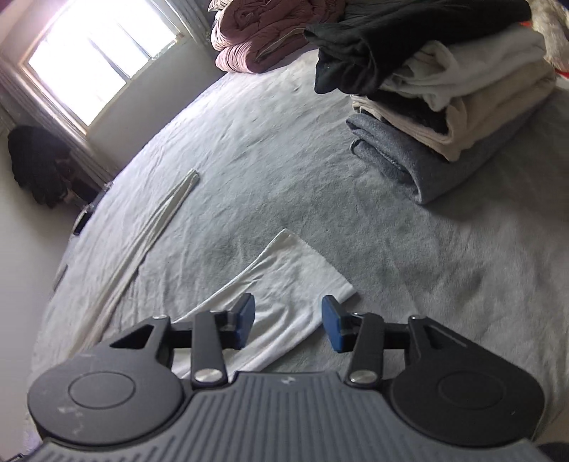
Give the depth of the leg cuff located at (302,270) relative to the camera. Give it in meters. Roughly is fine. 0.22
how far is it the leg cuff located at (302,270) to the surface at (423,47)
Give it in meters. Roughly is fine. 0.19
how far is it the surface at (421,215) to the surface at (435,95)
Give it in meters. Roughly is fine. 0.09
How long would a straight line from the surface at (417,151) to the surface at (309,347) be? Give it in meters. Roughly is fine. 0.17
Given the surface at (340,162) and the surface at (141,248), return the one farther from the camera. surface at (141,248)
